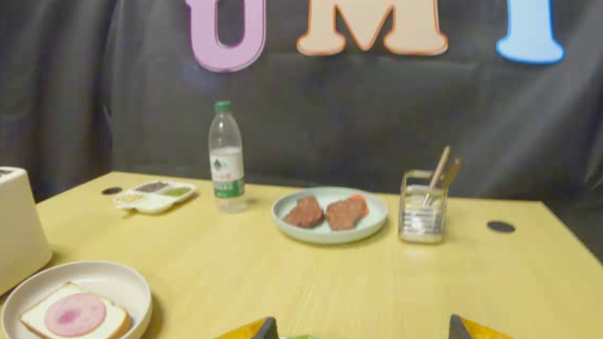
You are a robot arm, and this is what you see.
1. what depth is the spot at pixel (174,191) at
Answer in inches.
30.9 inches
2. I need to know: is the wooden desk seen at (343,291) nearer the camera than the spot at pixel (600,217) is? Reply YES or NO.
YES
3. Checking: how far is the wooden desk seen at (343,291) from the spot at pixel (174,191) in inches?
20.3 inches
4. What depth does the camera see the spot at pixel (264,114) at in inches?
38.7 inches
